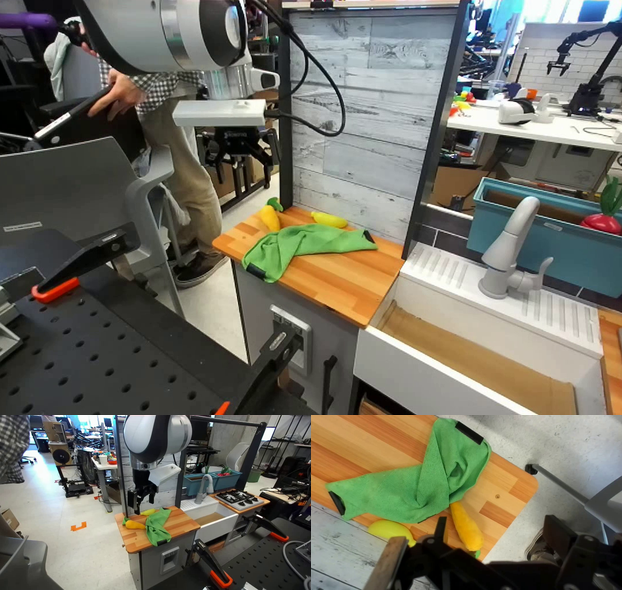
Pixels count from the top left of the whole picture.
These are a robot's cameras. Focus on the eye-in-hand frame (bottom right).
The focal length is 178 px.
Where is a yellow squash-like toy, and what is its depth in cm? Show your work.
Position in the image: (390, 529)
Edge pixels: (370, 525), (412, 536)
Size in the image = √((412 - 370)² + (536 - 525)²) = 43 px
Real size ≈ 8.2 cm
Depth = focal length × real size / size in the image = 178 × 8.2 / 43 = 33.9 cm
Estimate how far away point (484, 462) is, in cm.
30.3
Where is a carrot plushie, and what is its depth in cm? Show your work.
Position in the image: (466, 526)
Edge pixels: (450, 504), (480, 549)
Size in the image = √((480 - 450)² + (549 - 504)²) = 54 px
Real size ≈ 9.5 cm
Depth = focal length × real size / size in the image = 178 × 9.5 / 54 = 31.3 cm
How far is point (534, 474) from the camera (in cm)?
96.2
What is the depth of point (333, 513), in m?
0.36
